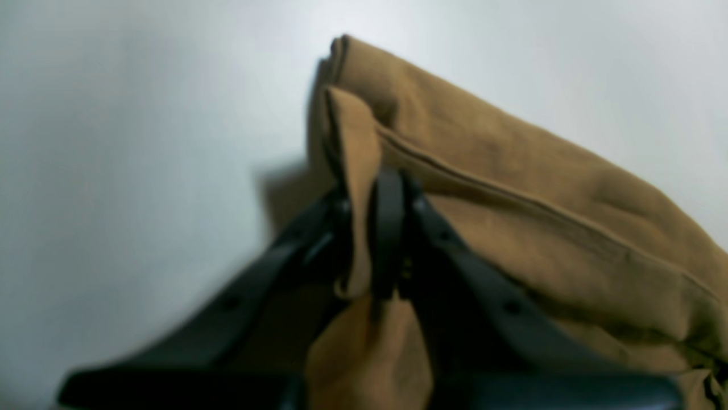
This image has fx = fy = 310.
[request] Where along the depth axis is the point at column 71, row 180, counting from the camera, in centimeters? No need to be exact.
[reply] 11 cm.
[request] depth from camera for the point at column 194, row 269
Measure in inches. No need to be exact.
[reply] Looks like 5 in.
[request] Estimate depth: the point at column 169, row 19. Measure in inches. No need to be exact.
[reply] Around 5 in.
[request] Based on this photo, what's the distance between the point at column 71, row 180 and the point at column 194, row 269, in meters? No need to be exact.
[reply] approx 0.05 m
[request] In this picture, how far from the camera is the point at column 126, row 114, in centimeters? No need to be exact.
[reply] 12 cm from the camera.
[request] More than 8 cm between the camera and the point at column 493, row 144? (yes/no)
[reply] yes
